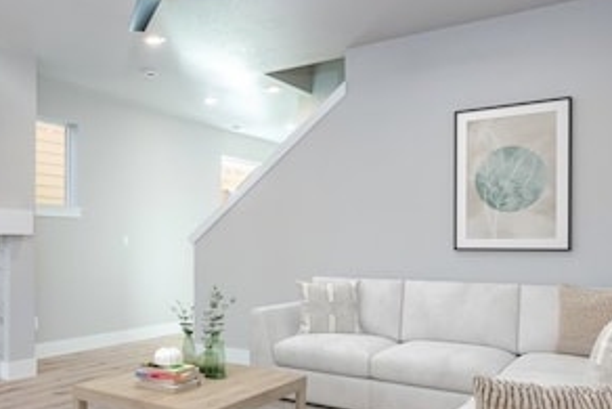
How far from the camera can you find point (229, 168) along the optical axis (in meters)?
9.17

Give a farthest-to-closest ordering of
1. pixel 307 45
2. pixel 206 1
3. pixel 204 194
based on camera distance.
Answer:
pixel 204 194 → pixel 307 45 → pixel 206 1

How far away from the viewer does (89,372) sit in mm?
5157

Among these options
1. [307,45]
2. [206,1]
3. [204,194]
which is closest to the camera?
[206,1]

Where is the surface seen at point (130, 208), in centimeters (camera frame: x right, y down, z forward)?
(-202, 4, 707)

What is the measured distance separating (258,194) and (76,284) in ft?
7.10

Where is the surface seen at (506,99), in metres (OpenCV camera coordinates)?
(1.36, -0.72, 5.05)

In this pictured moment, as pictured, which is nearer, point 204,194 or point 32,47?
point 32,47

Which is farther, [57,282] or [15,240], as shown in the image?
[57,282]

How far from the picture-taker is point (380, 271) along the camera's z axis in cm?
534

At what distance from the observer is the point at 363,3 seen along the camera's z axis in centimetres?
459

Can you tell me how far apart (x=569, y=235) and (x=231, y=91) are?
11.6 ft

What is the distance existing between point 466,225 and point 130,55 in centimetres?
302

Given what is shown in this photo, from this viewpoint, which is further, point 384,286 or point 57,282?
point 57,282

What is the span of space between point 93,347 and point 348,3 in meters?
4.21

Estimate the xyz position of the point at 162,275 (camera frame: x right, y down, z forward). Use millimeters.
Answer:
(-1761, 871, 7543)

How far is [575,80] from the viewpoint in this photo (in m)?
4.87

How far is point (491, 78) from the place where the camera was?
5107 mm

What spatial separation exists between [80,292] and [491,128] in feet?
13.4

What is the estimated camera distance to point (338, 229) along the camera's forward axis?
5.51m

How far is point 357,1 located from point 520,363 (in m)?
2.51

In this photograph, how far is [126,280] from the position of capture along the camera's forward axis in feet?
22.7

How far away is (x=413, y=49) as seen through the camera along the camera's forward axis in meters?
5.38
